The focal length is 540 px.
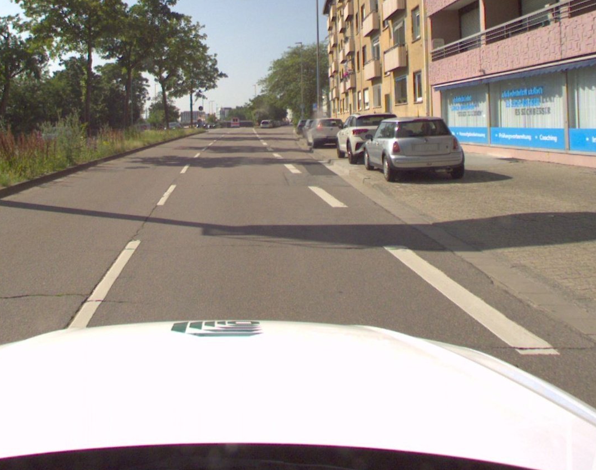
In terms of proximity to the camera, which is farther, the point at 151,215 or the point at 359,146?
the point at 359,146

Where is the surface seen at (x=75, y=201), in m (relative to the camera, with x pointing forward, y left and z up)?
(9.88, 4.27, 0.57)

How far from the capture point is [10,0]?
18.7 metres

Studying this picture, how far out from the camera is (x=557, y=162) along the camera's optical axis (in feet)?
48.6

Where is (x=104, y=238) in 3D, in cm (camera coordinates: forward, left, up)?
(691, 255, -7)

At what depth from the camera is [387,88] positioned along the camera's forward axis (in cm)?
3039

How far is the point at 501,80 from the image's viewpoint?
17.8m

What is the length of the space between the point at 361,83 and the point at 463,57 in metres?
19.1

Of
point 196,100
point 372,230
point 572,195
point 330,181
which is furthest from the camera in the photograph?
point 196,100

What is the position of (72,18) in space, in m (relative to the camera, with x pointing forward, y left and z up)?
(22.57, 10.54, 9.80)

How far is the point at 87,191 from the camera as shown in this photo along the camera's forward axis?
11216 millimetres

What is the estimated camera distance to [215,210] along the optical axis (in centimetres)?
912

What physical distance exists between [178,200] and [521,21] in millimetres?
13351

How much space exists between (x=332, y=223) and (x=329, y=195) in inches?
114

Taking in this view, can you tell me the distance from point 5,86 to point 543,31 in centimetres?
4013

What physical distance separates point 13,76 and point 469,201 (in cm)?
4276

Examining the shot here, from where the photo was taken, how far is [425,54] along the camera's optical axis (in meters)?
22.8

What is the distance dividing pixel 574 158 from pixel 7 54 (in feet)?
120

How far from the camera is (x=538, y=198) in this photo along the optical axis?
9.91 meters

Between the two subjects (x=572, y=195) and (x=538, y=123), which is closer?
(x=572, y=195)

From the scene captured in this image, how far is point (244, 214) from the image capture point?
8854mm

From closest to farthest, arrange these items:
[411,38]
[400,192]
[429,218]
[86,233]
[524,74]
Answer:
[86,233] → [429,218] → [400,192] → [524,74] → [411,38]
